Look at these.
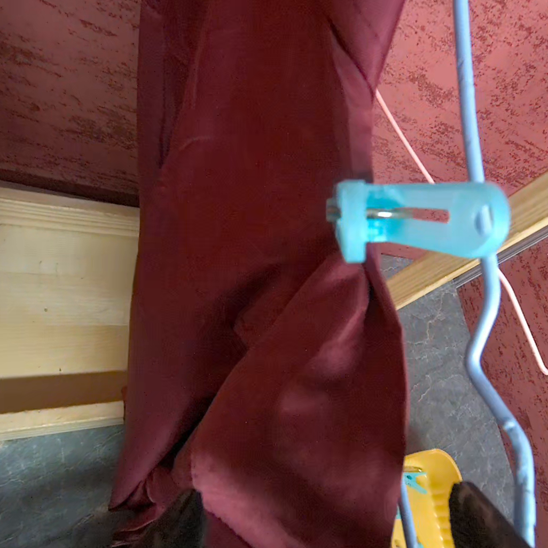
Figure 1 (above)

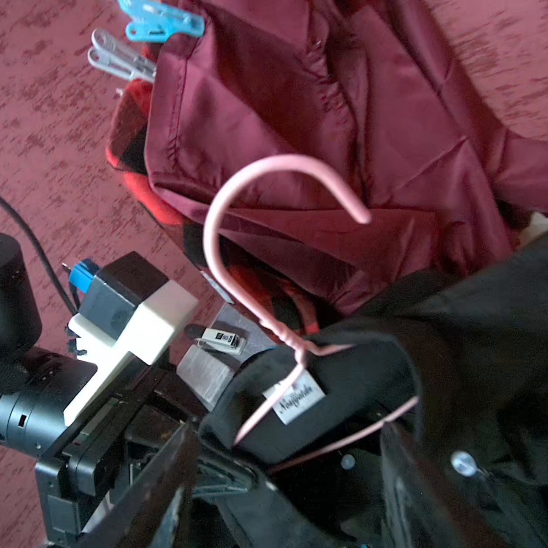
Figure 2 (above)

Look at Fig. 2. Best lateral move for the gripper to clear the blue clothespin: right.
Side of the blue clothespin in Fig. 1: right.
